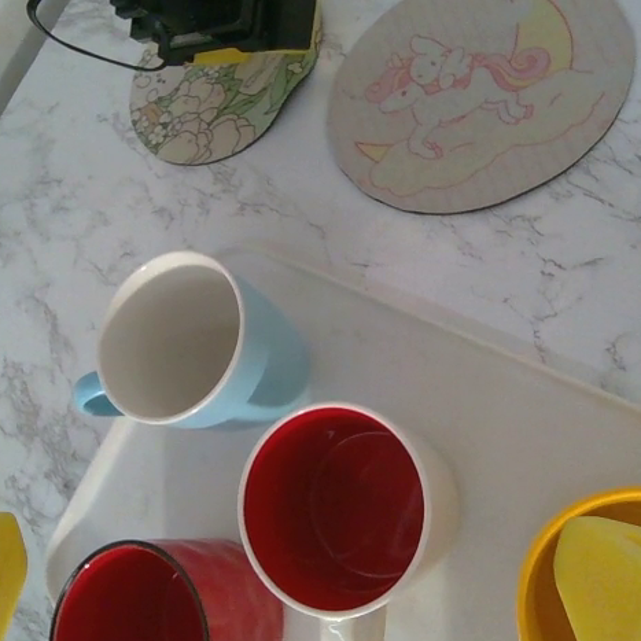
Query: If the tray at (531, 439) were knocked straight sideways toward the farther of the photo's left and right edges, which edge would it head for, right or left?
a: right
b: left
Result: b: left
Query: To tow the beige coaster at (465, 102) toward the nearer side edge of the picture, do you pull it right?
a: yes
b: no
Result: a: yes
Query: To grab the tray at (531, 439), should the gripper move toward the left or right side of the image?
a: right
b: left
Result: a: right
